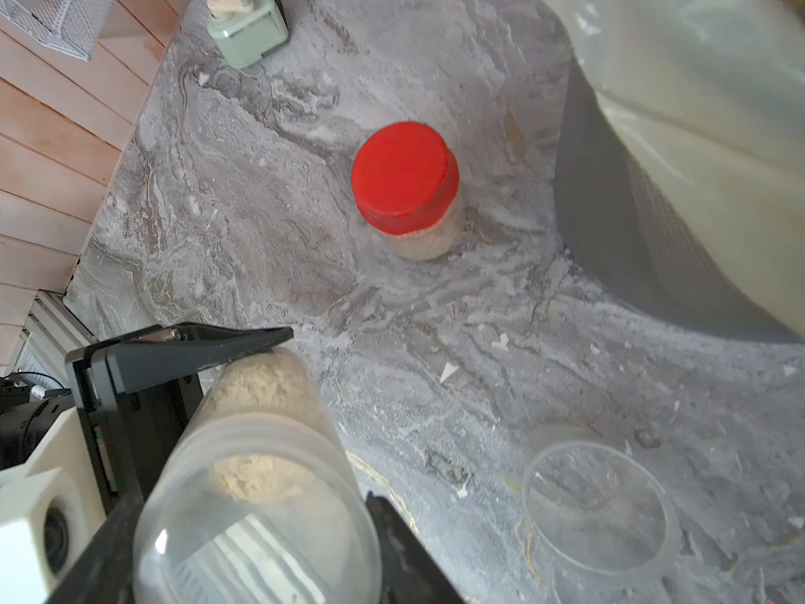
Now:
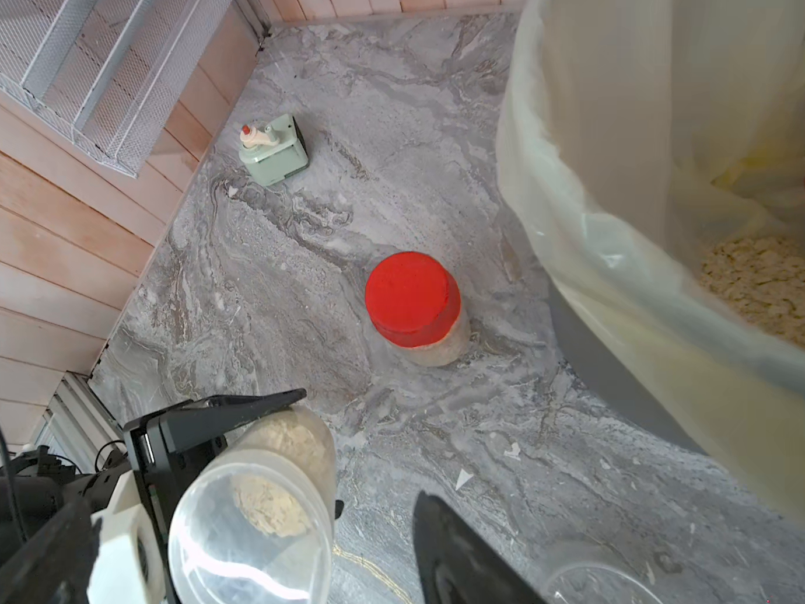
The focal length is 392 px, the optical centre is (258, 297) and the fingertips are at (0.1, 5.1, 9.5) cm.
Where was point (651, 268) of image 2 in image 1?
[772, 28]
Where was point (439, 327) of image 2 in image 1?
[432, 210]
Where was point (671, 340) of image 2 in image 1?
[762, 161]
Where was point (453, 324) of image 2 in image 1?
[448, 207]
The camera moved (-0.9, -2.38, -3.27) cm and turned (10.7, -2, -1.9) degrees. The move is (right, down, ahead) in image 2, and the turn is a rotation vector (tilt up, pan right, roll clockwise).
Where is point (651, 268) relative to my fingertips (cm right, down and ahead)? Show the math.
In image 1: (772, 28)
Lens distortion: small
Corrected for the turn = (772, 28) rotated by (-10.7, 2, 1.9) degrees = (763, 131)
Disparity in y = 131 - 268 = -137 px
Pixels from centre = 131 - 297 = -166 px
Depth = (focal length * move down - pixels from centre * move ahead) / disparity = (392 * (-2.38) - (-166) * (-3.27)) / (-137) = (-932.96 - 542.82) / (-137) = -1475.78 / (-137) = 10.8 cm
Right of the camera = (x - centre x) * depth / focal length = (651 - 258) * 10.8 / 392 = 10.8 cm
Down from the camera = (y - centre y) * depth / focal length = (268 - 297) * 10.8 / 392 = -0.8 cm
Offset = (right, down, depth) - fingertips = (10.8, -0.8, 10.8) - (0.1, 5.1, 9.5) = (10.7, -5.9, 1.3) cm
If I closed now, would that point be between the fingertips? no
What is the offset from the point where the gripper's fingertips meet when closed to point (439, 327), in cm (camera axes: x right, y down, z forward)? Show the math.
In image 1: (432, 210)
Lens distortion: small, but non-square pixels can throw off triangulation
Depth by eye ~ 30.0 cm
Right of the camera = (x - centre x) * depth / focal length = (439 - 258) * 30.0 / 392 = 13.9 cm
Down from the camera = (y - centre y) * depth / focal length = (327 - 297) * 30.0 / 392 = 2.3 cm
Offset = (right, down, depth) - fingertips = (13.9, 2.3, 30.0) - (0.1, 5.1, 9.5) = (13.8, -2.8, 20.5) cm
If I closed now, would that point be between the fingertips? no
